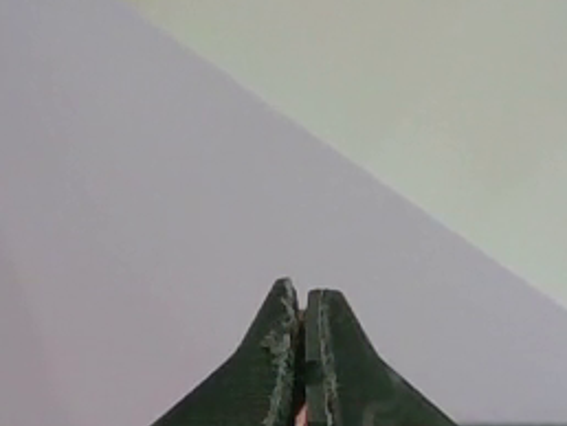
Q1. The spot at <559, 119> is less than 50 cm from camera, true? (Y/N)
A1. N

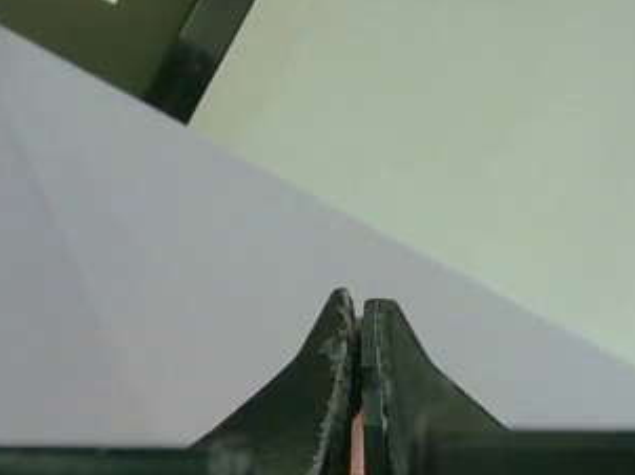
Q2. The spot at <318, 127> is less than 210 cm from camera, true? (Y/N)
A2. Y

